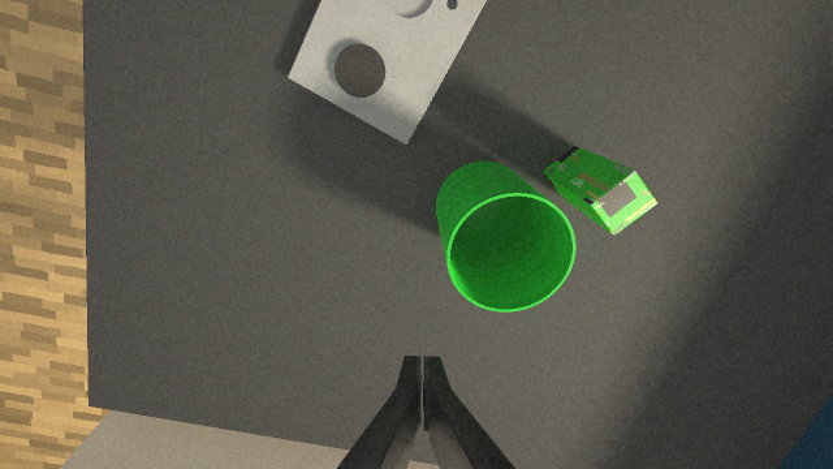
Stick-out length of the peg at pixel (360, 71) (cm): 0.6
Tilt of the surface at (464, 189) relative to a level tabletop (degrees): 89
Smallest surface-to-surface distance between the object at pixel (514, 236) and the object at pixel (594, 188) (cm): 1.8
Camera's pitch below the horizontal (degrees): 69
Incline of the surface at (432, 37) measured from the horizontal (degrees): 0
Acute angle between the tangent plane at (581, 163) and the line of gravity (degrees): 0
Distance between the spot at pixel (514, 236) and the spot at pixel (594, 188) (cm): 10.2
